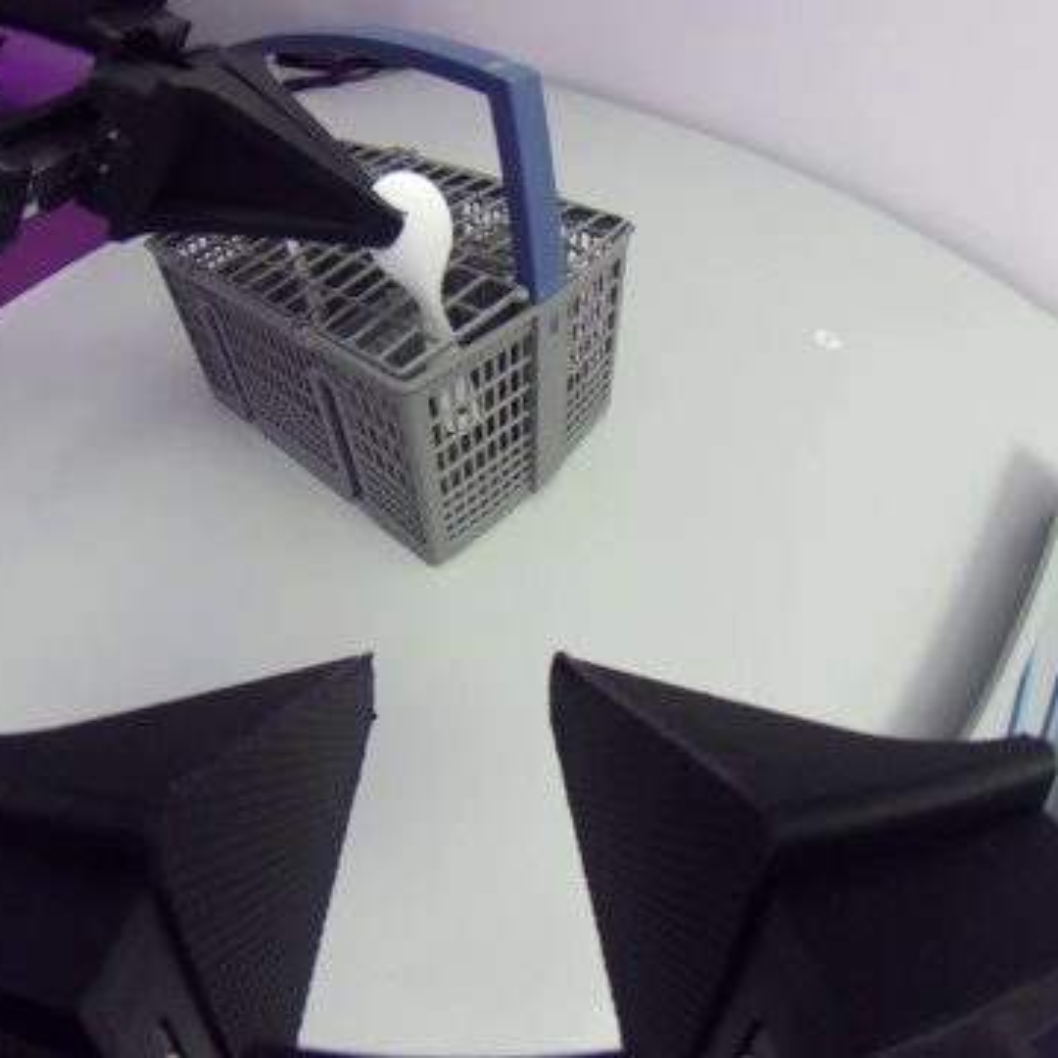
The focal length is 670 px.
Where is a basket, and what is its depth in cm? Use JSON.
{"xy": [442, 412], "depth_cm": 24.7}
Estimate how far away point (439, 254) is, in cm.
20.2
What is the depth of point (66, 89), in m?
0.13
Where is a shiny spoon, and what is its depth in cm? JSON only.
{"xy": [412, 227], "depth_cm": 19.3}
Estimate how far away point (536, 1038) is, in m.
0.18
